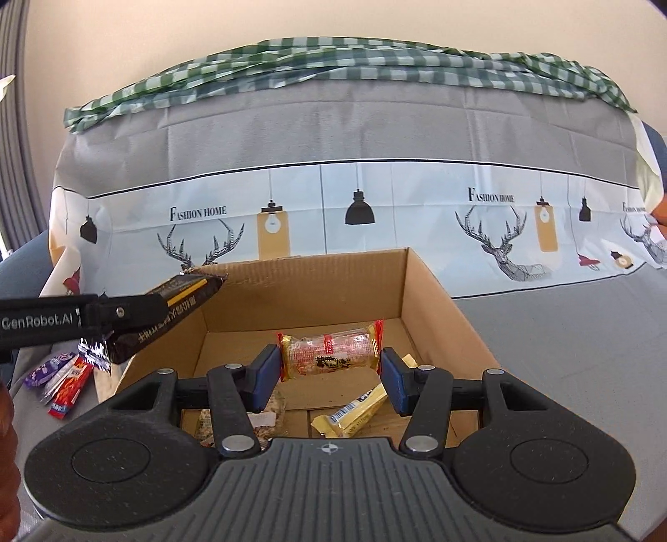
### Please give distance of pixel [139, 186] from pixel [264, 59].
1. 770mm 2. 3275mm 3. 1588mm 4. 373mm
4. 373mm

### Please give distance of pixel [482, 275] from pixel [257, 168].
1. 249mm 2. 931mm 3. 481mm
3. 481mm

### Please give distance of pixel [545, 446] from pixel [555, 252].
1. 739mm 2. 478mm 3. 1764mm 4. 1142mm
1. 739mm

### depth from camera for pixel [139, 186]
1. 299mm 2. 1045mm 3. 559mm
3. 559mm

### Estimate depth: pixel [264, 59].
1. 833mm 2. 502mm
2. 502mm

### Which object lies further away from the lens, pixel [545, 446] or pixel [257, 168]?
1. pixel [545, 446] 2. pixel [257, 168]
2. pixel [257, 168]

